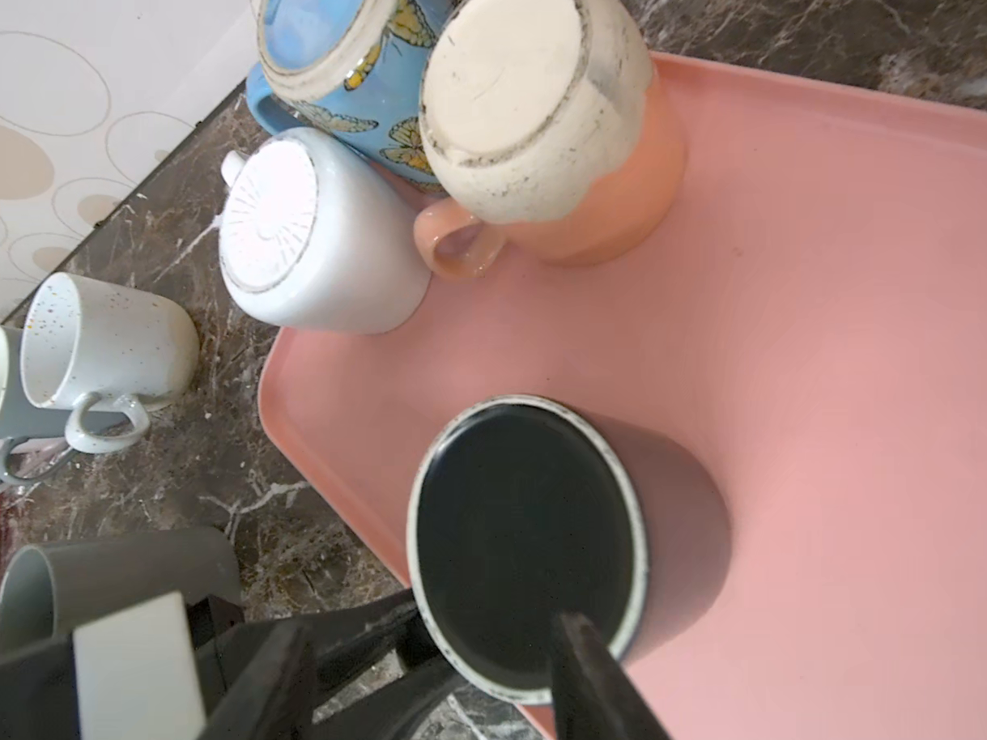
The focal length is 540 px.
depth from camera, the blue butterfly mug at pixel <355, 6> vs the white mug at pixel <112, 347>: closer
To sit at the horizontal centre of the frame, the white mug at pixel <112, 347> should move right.
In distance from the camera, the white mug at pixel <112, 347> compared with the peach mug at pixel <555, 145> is farther.
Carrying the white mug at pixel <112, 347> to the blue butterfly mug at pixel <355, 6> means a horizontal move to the right in the frame.
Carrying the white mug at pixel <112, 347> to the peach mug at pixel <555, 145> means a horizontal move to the right in the frame.
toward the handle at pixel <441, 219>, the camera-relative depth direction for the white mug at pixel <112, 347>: closer
